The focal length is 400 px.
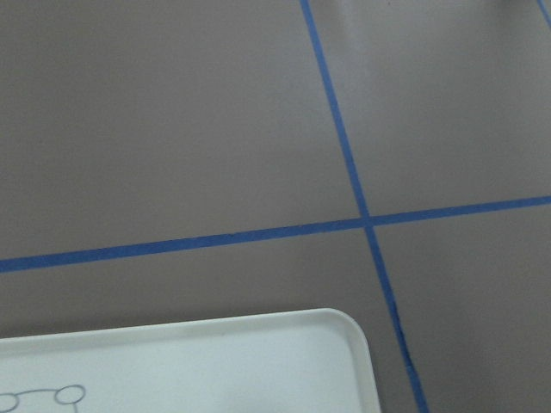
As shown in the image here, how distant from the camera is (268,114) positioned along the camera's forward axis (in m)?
0.39

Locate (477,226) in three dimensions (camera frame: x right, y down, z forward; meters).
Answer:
(0.203, 0.018, 0.403)

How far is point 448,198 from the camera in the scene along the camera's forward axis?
40.6cm

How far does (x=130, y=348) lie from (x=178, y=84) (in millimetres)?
237

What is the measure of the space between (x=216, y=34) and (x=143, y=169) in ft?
0.55

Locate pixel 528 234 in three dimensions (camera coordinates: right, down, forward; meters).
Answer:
(0.262, 0.027, 0.414)

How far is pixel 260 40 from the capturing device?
41.9 cm

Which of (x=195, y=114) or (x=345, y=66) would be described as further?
(x=345, y=66)

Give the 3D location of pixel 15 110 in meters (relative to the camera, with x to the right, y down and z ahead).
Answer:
(-0.219, -0.083, 0.335)

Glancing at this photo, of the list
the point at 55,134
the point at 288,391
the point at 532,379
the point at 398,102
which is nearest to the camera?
the point at 288,391

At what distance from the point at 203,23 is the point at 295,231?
0.24m

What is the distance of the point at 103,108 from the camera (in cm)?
35.4

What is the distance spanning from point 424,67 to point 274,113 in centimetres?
19.9

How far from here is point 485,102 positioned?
465mm

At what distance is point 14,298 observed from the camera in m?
0.29

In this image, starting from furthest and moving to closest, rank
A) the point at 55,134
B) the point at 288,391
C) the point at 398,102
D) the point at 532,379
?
1. the point at 398,102
2. the point at 532,379
3. the point at 55,134
4. the point at 288,391

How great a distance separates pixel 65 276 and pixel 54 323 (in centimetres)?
3.4

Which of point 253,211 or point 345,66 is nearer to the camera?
point 253,211

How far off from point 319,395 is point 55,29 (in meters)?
0.40

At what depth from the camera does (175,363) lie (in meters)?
0.30

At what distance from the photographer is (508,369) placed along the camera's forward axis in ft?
1.18

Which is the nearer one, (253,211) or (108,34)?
(253,211)

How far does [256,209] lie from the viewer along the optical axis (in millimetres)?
355
